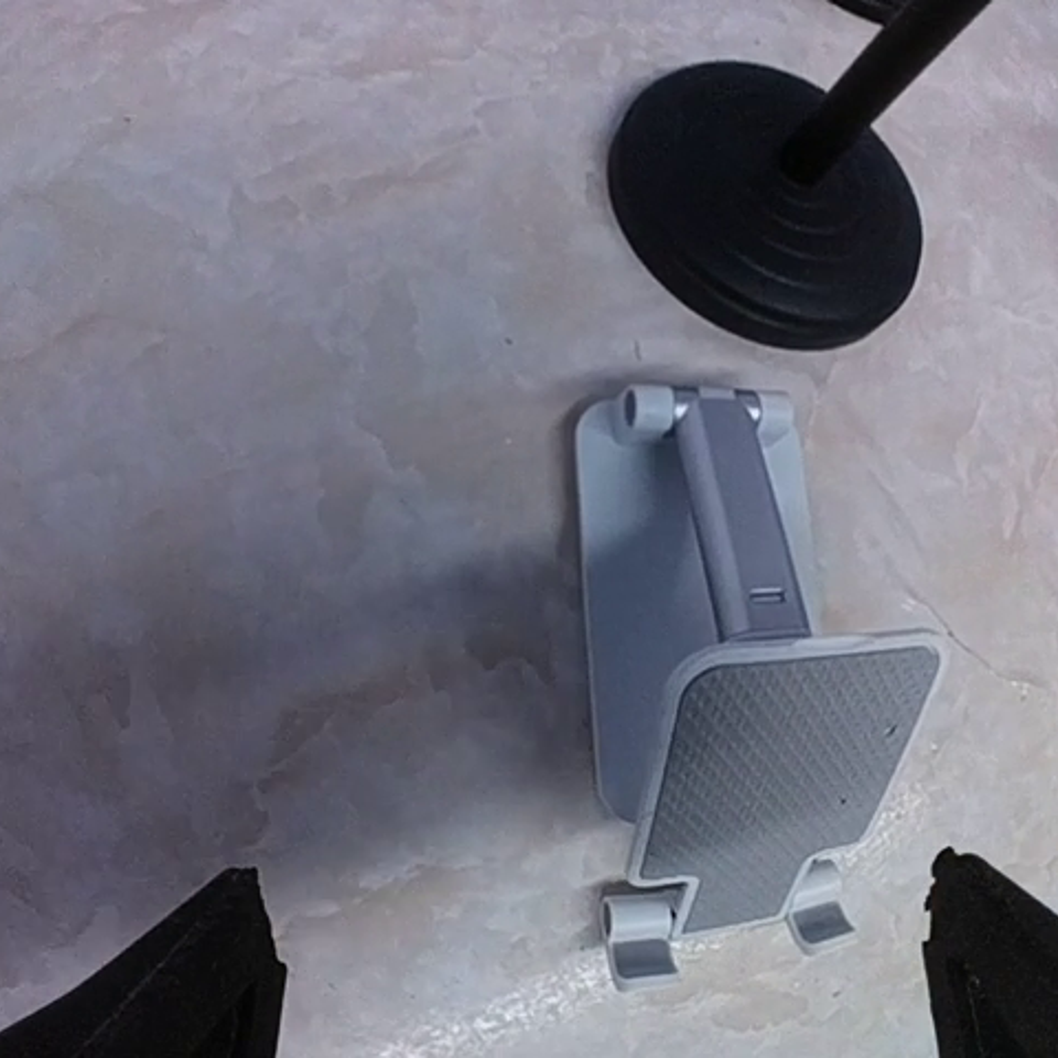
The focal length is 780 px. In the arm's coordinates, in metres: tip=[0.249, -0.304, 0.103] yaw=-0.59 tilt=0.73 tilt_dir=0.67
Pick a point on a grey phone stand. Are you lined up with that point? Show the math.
Grey phone stand: at (787, 761)
Where the gripper would land if lowered straight down: (501, 822)
Offset right in the image ~ 0.053 m
Offset up in the image ~ 0.015 m
Image right, in the arm's axes = (cos(yaw), sin(yaw)) = (cos(-0.59), sin(-0.59)) = (0.831, -0.556)
Image up, in the arm's axes = (-sin(yaw), cos(yaw)) = (0.556, 0.831)
Move = offset right * image right + offset up * image up = 0.053 * (0.831, -0.556) + 0.015 * (0.556, 0.831) = (0.052, -0.017) m
Goal = tip + move = (0.249, -0.304) + (0.052, -0.017) = (0.301, -0.321) m
Distance to move = sqrt(0.052**2 + (-0.017)**2) = 0.055 m
Lined up (within 0.02 m)? 0.055 >= 0.02, so no
